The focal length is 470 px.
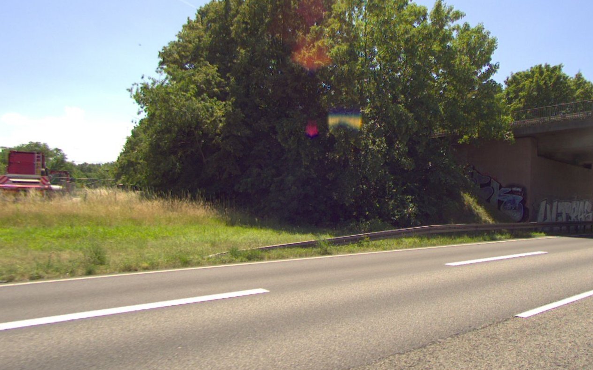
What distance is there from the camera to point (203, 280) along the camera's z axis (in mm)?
9150

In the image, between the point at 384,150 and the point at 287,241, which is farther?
the point at 384,150

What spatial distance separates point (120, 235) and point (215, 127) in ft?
34.9

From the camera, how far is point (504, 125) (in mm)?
27717

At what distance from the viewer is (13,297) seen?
7.42m

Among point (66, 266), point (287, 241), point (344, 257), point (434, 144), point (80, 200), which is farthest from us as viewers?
point (434, 144)

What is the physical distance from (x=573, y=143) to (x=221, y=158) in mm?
21569

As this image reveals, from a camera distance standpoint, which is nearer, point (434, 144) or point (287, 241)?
point (287, 241)

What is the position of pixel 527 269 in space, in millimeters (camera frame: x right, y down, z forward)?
(5448, 1922, 10745)

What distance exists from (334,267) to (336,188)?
14.5 metres

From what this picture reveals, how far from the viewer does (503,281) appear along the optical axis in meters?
9.18

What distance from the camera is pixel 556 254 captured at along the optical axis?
47.0ft

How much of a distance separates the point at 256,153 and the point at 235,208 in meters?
3.42

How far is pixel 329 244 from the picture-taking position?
14.8 meters

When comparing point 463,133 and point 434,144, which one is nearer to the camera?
point 463,133

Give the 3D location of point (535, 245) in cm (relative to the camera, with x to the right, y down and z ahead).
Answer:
(911, 223, 1743)

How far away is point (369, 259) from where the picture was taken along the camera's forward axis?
12.5 meters

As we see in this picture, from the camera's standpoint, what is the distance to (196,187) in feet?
93.9

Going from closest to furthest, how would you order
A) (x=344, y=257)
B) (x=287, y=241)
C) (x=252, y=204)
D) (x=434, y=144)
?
(x=344, y=257) → (x=287, y=241) → (x=252, y=204) → (x=434, y=144)

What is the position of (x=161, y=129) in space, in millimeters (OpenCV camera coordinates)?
(-8240, -3229, 28965)

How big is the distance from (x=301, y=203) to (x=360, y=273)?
14808 millimetres

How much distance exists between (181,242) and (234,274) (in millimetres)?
6349

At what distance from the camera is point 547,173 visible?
101 ft
